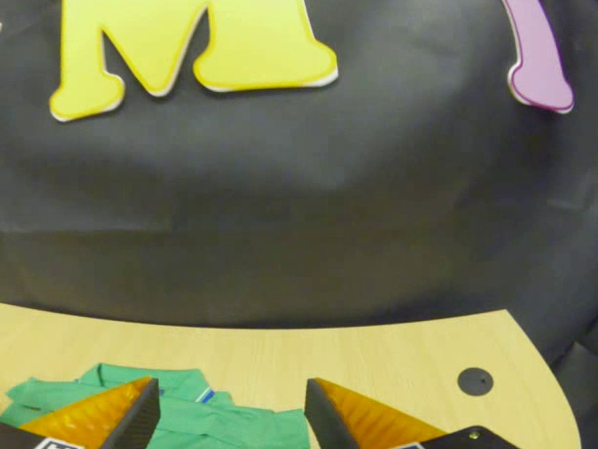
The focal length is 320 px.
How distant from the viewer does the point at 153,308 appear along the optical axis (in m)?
0.412

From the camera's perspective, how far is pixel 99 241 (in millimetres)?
356

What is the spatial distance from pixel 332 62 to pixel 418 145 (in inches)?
5.45

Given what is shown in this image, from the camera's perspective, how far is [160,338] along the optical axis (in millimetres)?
390

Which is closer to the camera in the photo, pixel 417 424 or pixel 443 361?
pixel 417 424

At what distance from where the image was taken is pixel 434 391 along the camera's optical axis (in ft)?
1.003

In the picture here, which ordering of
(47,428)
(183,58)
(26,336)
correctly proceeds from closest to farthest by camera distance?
1. (47,428)
2. (183,58)
3. (26,336)

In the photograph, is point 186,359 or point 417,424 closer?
point 417,424

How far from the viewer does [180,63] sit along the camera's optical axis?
294 millimetres

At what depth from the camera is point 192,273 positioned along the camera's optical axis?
0.386 metres

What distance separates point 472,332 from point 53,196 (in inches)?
25.48

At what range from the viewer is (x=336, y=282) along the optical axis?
406mm

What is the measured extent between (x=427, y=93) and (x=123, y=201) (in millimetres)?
387

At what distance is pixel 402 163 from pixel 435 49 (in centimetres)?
17.0

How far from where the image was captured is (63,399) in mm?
248

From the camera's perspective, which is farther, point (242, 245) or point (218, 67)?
point (242, 245)

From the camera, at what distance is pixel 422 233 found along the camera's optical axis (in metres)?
0.381

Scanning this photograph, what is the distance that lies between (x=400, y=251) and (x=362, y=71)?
0.814ft

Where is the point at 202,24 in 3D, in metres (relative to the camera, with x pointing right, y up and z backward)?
(-0.093, 0.262, -0.279)

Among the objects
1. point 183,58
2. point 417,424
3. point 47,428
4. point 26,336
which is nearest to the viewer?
point 47,428

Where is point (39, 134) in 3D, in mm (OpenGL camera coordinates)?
(-340, 151, -303)

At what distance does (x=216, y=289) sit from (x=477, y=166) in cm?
38.5

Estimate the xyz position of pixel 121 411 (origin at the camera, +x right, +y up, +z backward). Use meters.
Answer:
(-0.064, -0.082, -0.086)
